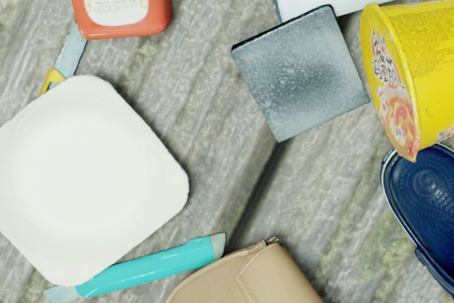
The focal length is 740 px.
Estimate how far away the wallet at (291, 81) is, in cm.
67.1
